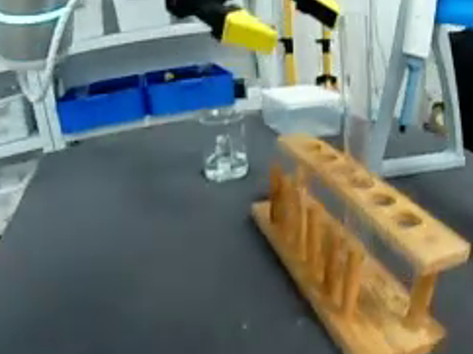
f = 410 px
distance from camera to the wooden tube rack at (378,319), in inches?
Approximately 10.5 in
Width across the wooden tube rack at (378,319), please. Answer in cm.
Approximately 10.4 cm
